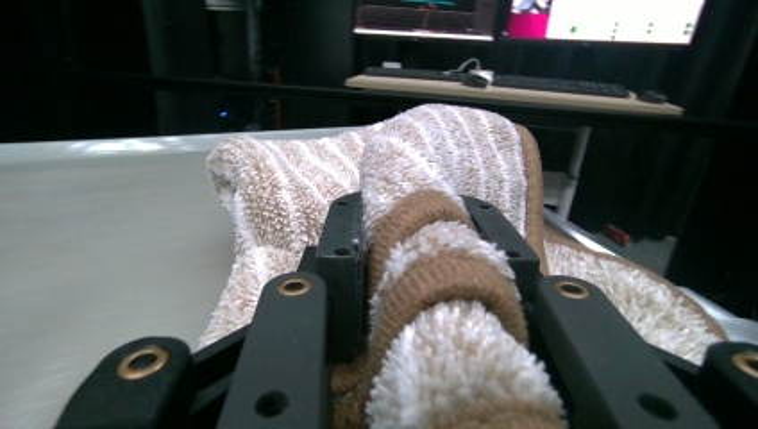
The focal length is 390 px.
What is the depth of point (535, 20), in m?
1.42
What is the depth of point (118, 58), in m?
1.24
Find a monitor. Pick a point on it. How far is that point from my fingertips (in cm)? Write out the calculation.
Where the fingertips would meet: pixel (409, 237), depth ≈ 11.2 cm
Monitor: pixel (451, 20), depth ≈ 147.0 cm
Ahead = object depth - fingertip depth = 147.0 - 11.2 = 135.8 cm
Right of the fingertips ≈ 26.9 cm
Down from the fingertips ≈ -74.4 cm
Distance = sqrt(ahead^2 + right^2 + down^2) = sqrt(135.8^2 + 26.9^2 + (-74.4)^2) = 157.2 cm
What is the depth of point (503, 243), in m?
0.08
